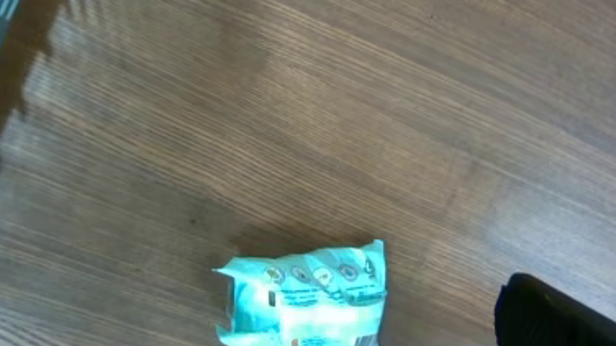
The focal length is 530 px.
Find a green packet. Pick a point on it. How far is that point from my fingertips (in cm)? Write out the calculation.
Where the fingertips would meet: pixel (231, 304), depth ≈ 9.5 cm
Green packet: pixel (305, 309), depth ≈ 31.4 cm
Forward = object depth - fingertip depth = 31.4 - 9.5 = 21.9 cm
Right of the fingertips ≈ 4.2 cm
Down from the fingertips ≈ 8.0 cm
Total distance = √(forward² + right² + down²) = √(21.9² + 4.2² + 8.0²) = 23.7 cm
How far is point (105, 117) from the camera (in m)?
0.330
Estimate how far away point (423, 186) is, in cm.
36.5
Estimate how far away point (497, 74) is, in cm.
37.0
